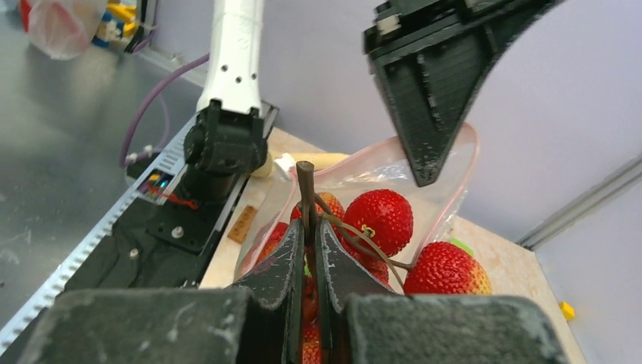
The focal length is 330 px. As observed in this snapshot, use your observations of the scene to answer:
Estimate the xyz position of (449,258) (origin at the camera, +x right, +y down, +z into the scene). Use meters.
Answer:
(0.061, 0.035, 0.155)

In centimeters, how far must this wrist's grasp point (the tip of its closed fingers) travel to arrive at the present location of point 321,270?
5.9

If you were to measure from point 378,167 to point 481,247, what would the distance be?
0.611m

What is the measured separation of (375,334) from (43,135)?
0.532 meters

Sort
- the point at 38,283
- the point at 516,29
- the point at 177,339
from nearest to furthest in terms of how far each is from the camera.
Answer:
the point at 177,339
the point at 516,29
the point at 38,283

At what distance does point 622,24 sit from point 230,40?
0.635m

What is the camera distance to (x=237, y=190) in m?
0.501

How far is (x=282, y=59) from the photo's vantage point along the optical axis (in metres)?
0.649

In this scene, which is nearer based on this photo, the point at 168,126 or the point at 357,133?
the point at 168,126

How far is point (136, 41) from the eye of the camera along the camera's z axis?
619mm

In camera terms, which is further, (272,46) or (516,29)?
(272,46)

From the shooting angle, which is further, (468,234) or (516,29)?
(468,234)

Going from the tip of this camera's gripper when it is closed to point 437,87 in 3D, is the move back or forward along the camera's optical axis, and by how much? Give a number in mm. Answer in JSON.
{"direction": "forward", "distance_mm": 35}

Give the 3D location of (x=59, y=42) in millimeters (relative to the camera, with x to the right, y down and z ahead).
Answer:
(-410, -221, 506)

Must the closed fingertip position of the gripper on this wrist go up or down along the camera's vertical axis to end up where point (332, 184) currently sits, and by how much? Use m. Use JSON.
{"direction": "up", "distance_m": 0.020}

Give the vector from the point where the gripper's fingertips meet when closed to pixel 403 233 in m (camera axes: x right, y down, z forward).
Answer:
(0.045, 0.004, 0.012)

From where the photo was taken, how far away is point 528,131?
0.678m

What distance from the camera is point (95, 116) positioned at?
0.472m

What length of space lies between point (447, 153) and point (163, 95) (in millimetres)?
542

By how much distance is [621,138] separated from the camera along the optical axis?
0.661 meters

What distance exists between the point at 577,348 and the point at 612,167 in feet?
1.274

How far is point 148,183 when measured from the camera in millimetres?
437

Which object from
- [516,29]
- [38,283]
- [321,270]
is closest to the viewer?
[321,270]

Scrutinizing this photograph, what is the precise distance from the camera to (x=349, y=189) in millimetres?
211

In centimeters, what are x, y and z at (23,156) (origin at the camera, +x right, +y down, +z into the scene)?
(-35.3, -3.3, 38.4)

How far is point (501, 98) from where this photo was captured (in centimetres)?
64.4

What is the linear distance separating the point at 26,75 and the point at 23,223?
26.4 centimetres
